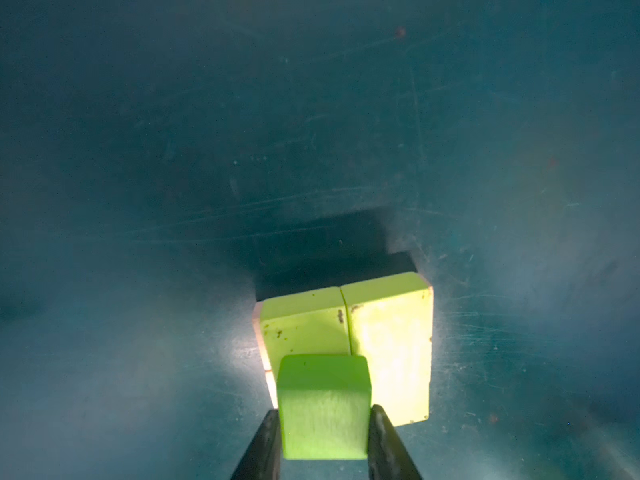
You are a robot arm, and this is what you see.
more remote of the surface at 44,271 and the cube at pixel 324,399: The surface at 44,271.
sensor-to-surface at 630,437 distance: 17cm.
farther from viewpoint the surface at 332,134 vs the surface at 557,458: The surface at 557,458.
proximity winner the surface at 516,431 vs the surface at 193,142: The surface at 193,142.
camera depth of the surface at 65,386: 12cm.
